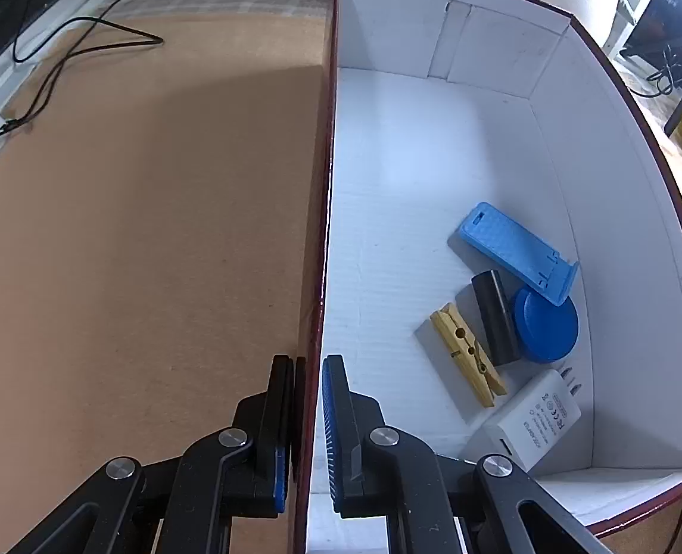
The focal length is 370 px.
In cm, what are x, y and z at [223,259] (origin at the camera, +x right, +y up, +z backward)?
(-6.6, 1.0, -19.8)

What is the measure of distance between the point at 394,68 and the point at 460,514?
11.86 inches

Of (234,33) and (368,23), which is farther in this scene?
(234,33)

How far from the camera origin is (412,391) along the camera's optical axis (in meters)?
0.183

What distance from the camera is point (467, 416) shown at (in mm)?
180

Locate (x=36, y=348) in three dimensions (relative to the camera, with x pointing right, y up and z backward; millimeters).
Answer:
(-187, -46, -165)

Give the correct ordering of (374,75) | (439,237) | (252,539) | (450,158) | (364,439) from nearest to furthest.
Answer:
(364,439) < (252,539) < (439,237) < (450,158) < (374,75)

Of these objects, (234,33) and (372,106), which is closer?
(372,106)

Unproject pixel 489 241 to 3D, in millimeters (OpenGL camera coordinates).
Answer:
(90, 21, -206)

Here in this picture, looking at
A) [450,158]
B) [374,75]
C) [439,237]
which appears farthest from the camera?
[374,75]

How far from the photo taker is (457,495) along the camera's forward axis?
0.222 feet

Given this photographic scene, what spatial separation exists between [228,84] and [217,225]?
0.428 ft

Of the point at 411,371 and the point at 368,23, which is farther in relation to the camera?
the point at 368,23

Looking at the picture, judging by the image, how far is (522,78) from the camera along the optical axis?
25.8cm

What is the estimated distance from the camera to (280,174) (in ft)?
0.728

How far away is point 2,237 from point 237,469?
0.268 metres

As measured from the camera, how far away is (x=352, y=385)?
18.0 centimetres

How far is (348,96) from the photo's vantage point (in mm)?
252

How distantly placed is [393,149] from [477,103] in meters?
0.102

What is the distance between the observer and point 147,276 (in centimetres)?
19.0

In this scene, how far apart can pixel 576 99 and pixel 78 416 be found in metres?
0.390

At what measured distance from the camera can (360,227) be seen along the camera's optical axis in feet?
0.698

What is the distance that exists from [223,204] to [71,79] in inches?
9.75
